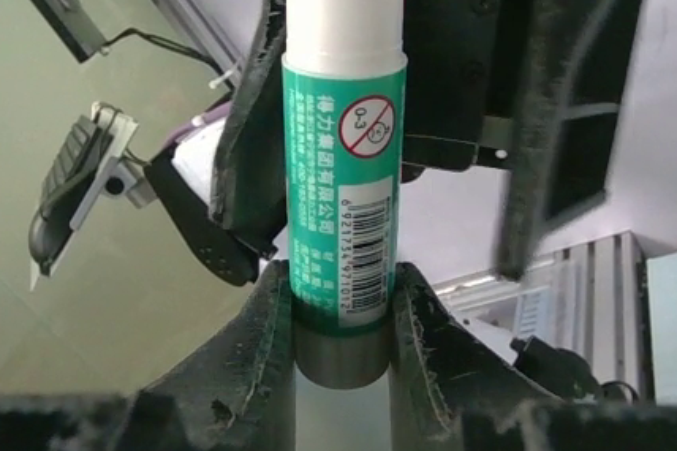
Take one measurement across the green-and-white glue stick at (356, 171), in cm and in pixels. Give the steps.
Actual span ≈ 1.8 cm
Endpoints: (288, 171), (399, 171)
Span in pixels = 399 - 288 = 111 px
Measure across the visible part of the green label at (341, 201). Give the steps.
Actual span ≈ 1.8 cm
Endpoints: (288, 200), (395, 203)
Span in pixels = √((395 - 288)² + (203 - 200)²) = 107 px
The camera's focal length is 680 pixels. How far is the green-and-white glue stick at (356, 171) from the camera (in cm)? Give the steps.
Depth = focal length × actual span / span in pixels = 680 × 1.8 / 111 = 11.0 cm
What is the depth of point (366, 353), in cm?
9.2
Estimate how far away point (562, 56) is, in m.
0.136
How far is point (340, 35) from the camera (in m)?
0.100
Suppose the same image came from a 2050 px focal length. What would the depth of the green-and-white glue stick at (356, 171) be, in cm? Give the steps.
Depth = focal length × actual span / span in pixels = 2050 × 1.8 / 111 = 33.2 cm
